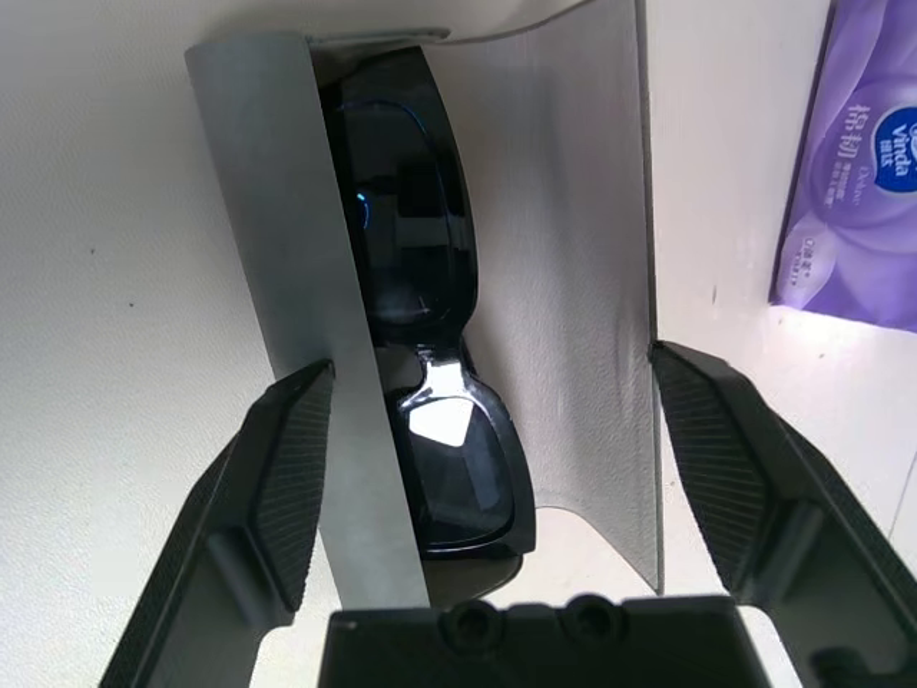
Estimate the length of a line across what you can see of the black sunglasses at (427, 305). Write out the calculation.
True size ≈ 12.7 cm
Edge pixels: (374, 59), (482, 554)
Size in the image = √((482 - 374)² + (554 - 59)²) = 507 px
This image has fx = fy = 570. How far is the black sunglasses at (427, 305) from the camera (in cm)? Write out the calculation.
Distance = focal length × true size / size in the image = 570 × 12.7 / 507 = 14.3 cm
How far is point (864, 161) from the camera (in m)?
0.20
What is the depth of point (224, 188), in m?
0.12
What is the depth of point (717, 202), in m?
0.21
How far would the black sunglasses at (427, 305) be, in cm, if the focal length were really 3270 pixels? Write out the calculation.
Distance = focal length × true size / size in the image = 3270 × 12.7 / 507 = 81.9 cm
